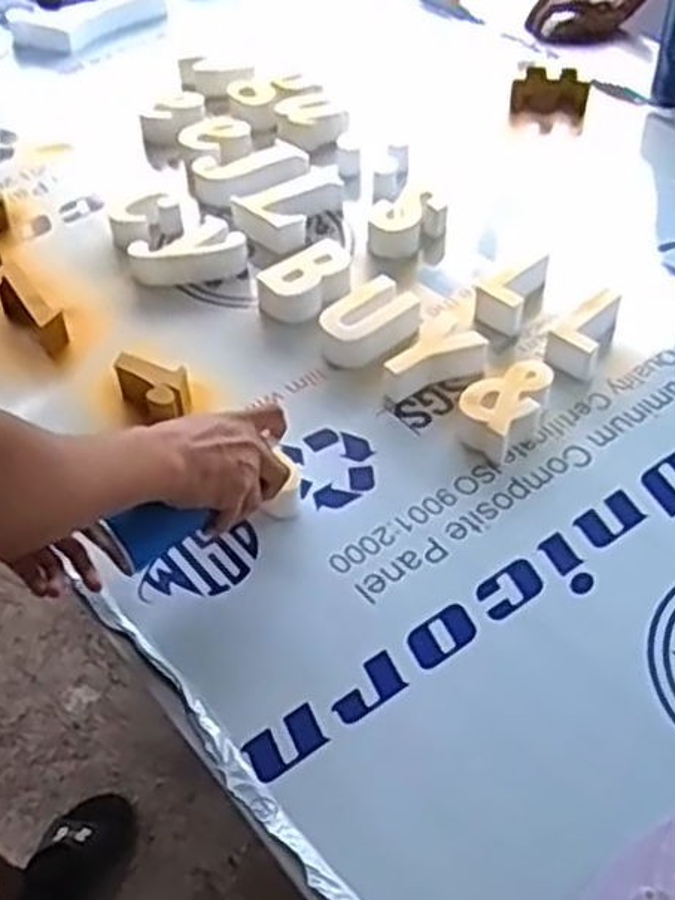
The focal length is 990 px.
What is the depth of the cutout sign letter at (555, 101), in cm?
140.5
